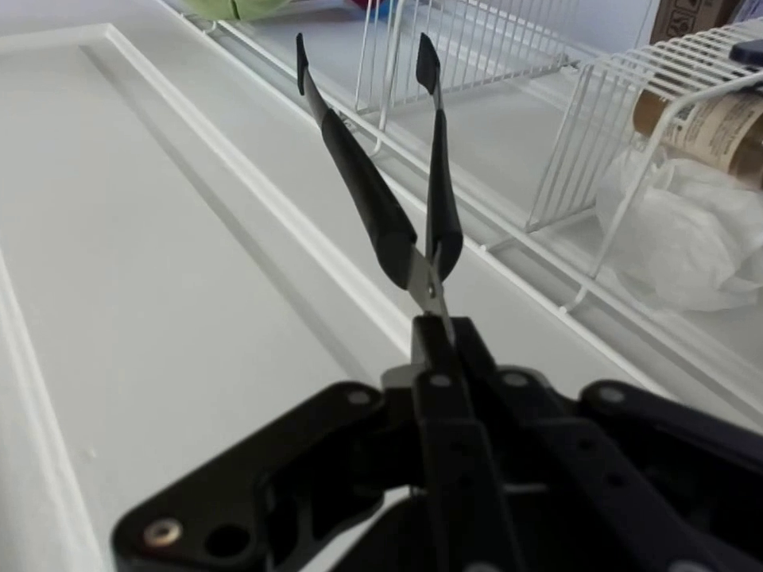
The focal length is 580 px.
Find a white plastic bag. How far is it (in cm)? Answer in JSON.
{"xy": [714, 239], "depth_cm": 30.1}
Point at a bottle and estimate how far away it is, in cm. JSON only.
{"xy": [753, 133], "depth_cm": 30.4}
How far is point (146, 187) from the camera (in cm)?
41.4
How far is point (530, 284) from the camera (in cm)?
33.7
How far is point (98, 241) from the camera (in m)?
0.365
